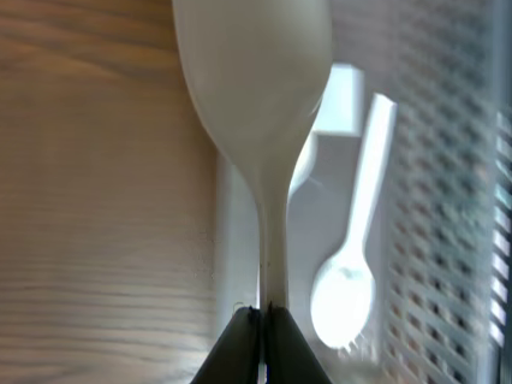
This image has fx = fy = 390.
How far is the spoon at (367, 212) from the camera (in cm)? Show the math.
Physical span ≈ 15.0 cm
Edge pixels: (327, 346), (392, 132)
Span in pixels = √((392 - 327)² + (346 - 132)²) = 224 px
Distance = focal length × physical span / span in pixels = 390 × 15.0 / 224 = 26.1 cm
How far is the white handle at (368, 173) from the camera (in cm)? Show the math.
Physical span ≈ 10.1 cm
Edge pixels: (352, 245), (387, 98)
Span in pixels = √((387 - 352)² + (245 - 98)²) = 151 px
Distance = focal length × physical span / span in pixels = 390 × 10.1 / 151 = 26.1 cm
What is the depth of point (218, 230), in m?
0.251
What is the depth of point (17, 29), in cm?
23.2
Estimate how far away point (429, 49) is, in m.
0.265
